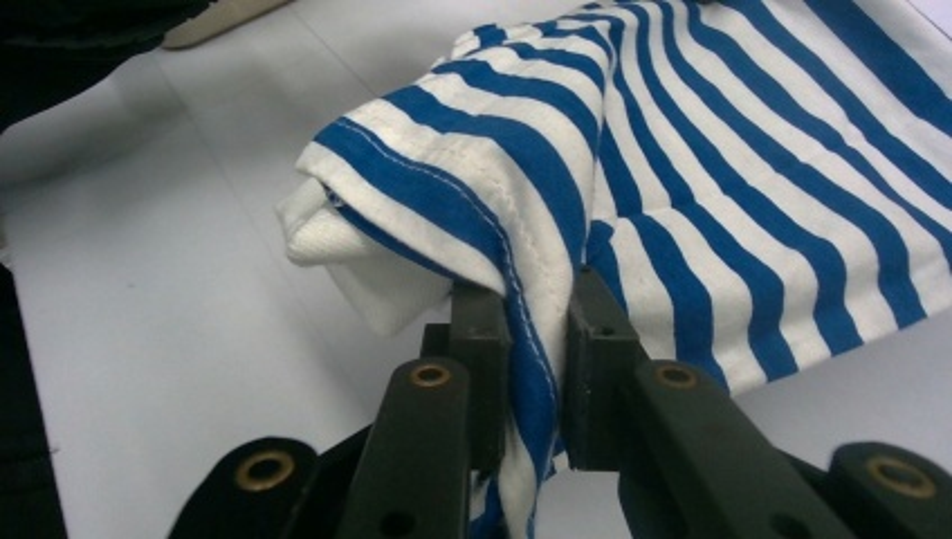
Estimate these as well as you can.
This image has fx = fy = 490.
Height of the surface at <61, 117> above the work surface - 0 cm
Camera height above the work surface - 18 cm
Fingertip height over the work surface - 8 cm
